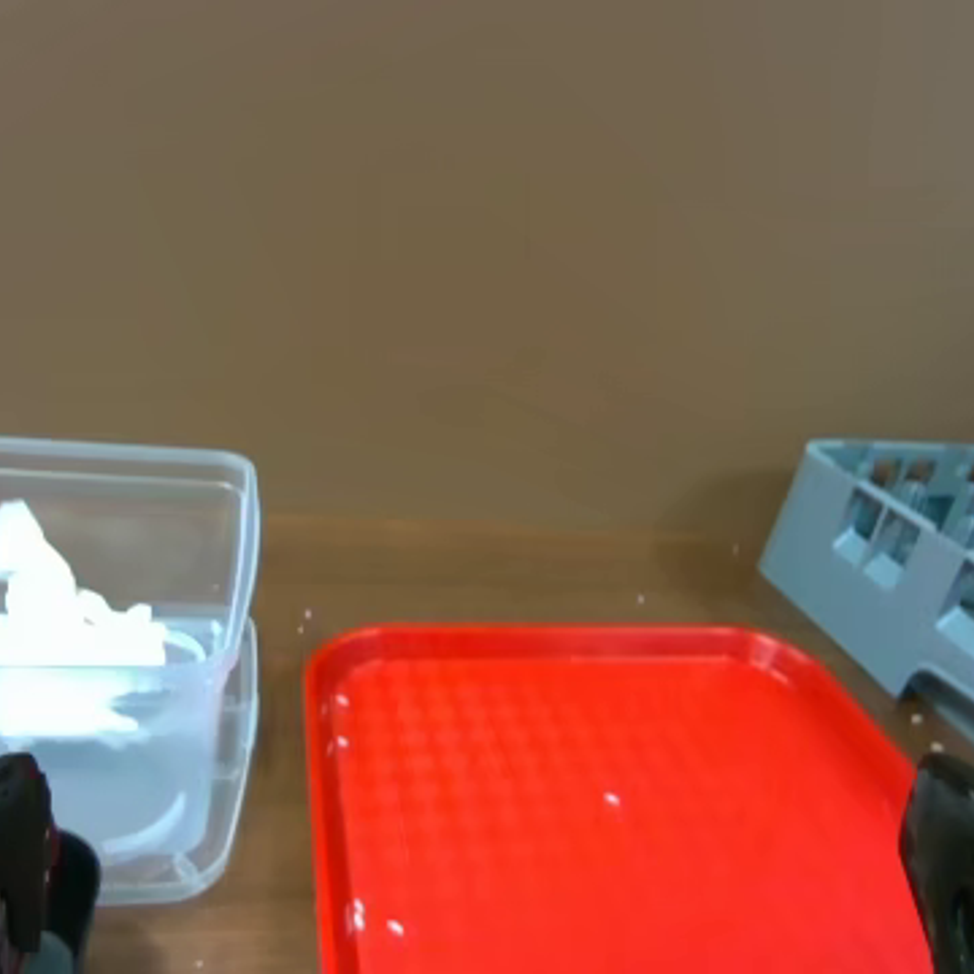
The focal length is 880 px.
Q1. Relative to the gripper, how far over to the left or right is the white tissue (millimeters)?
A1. 198 millimeters to the left

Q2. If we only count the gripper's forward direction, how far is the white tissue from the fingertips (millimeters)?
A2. 265 millimeters

